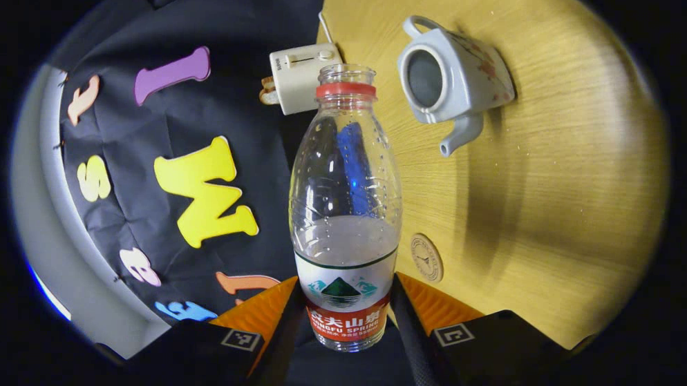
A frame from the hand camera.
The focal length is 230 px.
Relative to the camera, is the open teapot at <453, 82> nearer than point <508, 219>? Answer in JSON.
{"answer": true}
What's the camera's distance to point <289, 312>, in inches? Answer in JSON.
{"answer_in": 3.7}
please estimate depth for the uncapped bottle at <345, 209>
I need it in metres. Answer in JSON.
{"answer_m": 0.092}
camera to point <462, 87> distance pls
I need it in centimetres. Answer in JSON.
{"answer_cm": 9.7}
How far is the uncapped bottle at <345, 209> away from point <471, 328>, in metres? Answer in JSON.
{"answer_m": 0.080}
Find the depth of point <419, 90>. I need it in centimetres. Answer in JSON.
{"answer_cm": 14.1}
